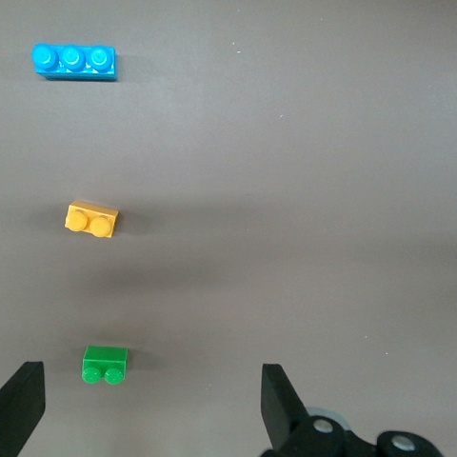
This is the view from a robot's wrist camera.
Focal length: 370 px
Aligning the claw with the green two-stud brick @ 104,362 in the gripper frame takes 98 mm left and 160 mm down.
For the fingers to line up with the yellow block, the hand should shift 96 mm left.
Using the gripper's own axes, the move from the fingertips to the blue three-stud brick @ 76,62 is 111 mm left, 240 mm up and 293 mm forward.
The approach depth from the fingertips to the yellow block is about 316 mm.
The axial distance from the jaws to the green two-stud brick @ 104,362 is 361 mm.
